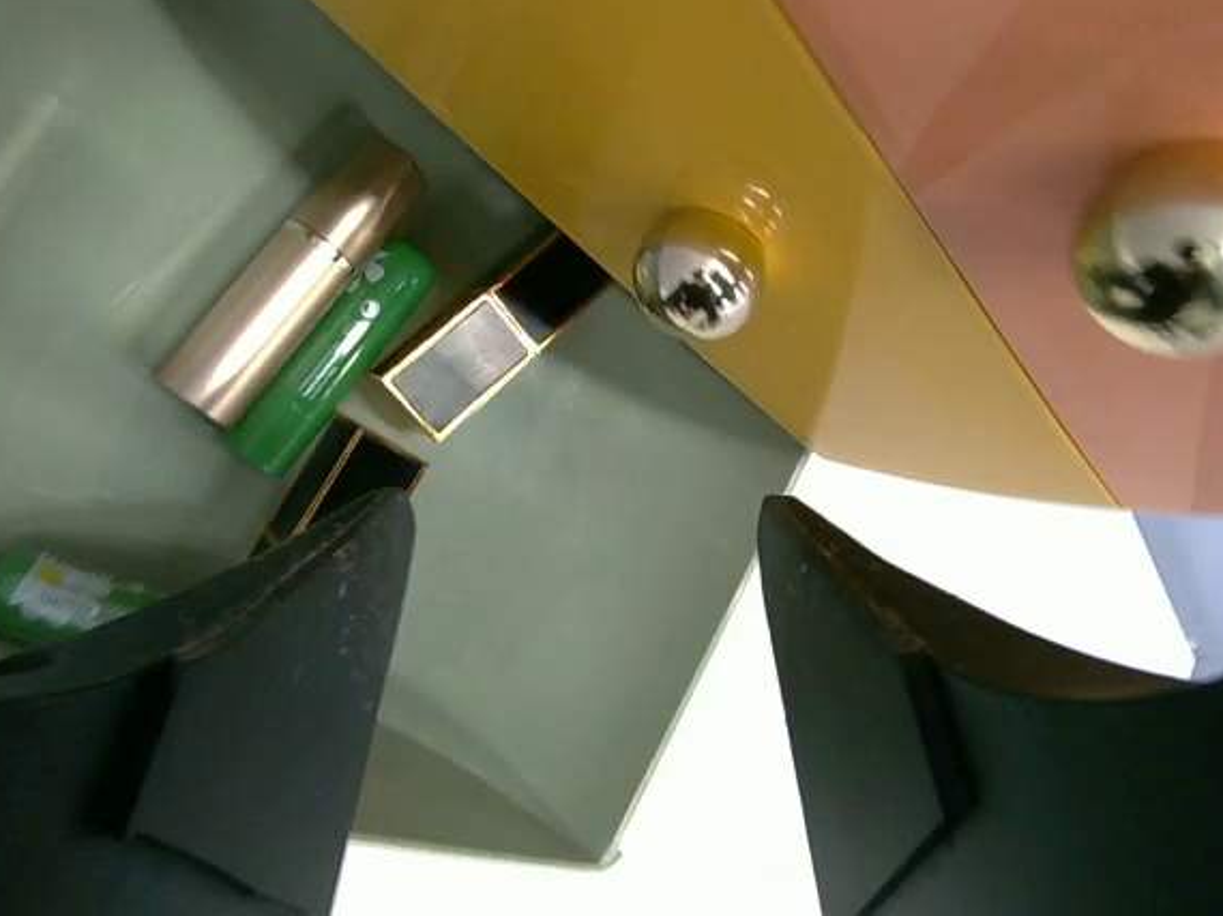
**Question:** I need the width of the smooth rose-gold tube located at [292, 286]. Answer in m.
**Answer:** approx. 0.021 meters

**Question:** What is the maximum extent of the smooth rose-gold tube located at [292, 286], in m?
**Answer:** approx. 0.081 meters

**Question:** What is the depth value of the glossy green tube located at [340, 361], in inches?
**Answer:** approx. 8.2 inches

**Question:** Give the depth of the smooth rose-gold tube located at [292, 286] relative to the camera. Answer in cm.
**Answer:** approx. 20.2 centimeters

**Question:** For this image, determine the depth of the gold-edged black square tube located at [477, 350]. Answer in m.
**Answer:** approx. 0.226 meters

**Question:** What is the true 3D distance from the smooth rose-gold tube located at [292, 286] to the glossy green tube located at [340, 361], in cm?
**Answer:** approx. 2.1 centimeters

